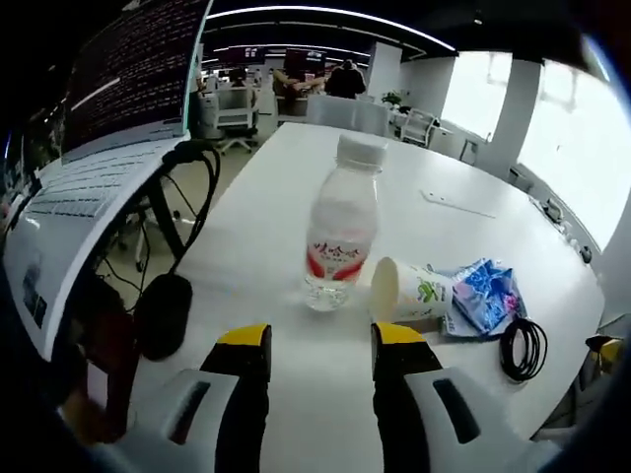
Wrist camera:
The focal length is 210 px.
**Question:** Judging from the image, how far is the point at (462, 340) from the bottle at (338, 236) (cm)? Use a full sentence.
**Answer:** The point at (462, 340) and the bottle at (338, 236) are 22.2 centimeters apart.

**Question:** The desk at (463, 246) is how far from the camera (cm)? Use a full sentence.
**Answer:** The estimated depth of the desk at (463, 246) from the camera is 34.4 centimeters.

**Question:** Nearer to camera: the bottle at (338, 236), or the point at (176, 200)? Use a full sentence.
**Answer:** The bottle at (338, 236) and the point at (176, 200) differ in depth, and the closer of them is the bottle at (338, 236).

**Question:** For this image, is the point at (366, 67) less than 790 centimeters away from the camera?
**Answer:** Yes

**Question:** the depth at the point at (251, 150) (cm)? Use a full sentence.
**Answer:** The z-distance from the camera to the point at (251, 150) is 243.0 centimeters.

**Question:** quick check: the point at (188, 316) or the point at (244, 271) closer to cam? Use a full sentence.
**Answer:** In the depth comparison of the point at (188, 316) and the point at (244, 271), the closer one is the point at (188, 316).

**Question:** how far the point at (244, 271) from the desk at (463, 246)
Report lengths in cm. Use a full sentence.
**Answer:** The Euclidean distance from the point at (244, 271) to the desk at (463, 246) measures 39.2 centimeters.

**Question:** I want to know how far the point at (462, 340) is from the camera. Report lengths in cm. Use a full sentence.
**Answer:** The camera sees the point at (462, 340) at a depth of 19.5 centimeters.

